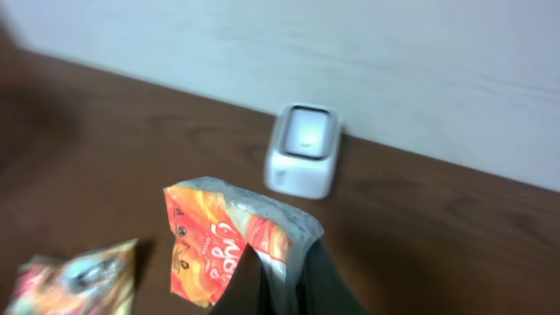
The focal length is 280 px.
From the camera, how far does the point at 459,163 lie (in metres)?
0.450

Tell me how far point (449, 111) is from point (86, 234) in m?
0.542

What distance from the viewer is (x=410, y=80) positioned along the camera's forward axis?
15.58 inches

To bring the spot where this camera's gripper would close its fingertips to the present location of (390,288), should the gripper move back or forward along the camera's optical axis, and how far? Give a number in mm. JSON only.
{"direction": "forward", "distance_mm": 252}

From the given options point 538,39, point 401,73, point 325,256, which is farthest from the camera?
point 401,73

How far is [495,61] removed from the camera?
0.337 meters

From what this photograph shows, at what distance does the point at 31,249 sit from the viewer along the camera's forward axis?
1.248 ft

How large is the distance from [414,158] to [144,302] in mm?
455

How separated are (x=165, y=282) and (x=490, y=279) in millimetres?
406

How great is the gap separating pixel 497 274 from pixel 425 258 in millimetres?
87

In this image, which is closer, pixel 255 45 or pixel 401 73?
pixel 401 73

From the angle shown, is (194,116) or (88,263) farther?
(194,116)

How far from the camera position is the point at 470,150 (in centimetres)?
42.8

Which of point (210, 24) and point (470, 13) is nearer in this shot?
point (470, 13)

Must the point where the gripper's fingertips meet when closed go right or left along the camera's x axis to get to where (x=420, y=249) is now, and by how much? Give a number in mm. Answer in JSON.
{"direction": "right", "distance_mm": 192}

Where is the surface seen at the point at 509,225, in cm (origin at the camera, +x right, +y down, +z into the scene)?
(33.3, 9.9, 40.3)

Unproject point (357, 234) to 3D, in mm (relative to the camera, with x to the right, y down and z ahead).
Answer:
(112, 108, 395)

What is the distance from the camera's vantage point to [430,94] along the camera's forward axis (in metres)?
0.396

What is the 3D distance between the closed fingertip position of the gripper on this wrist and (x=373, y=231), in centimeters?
33.8

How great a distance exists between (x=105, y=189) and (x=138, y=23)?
0.319 m

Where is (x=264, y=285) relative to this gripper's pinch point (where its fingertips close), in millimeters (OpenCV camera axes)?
(-3, -1, -21)

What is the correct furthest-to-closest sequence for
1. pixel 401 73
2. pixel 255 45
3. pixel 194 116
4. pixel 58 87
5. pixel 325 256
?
1. pixel 58 87
2. pixel 194 116
3. pixel 255 45
4. pixel 401 73
5. pixel 325 256

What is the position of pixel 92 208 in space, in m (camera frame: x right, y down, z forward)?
(-0.278, 0.079, 0.423)

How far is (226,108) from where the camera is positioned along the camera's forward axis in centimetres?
57.8

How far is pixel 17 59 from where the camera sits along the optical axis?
0.714m

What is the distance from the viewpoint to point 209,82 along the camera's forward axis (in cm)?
56.3

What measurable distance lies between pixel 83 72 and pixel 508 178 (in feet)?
2.957
